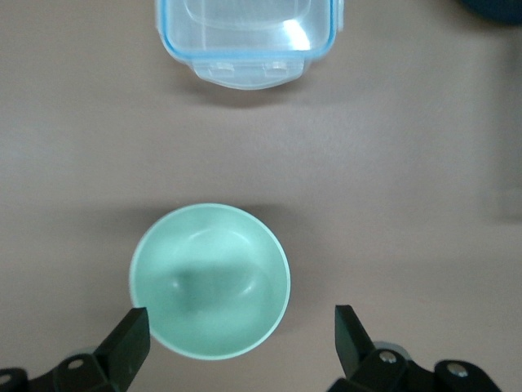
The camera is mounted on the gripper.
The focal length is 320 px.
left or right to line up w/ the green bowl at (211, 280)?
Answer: Left
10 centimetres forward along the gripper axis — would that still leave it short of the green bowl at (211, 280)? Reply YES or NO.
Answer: YES
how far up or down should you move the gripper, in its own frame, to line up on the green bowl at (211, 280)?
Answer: Down: 3.4 centimetres
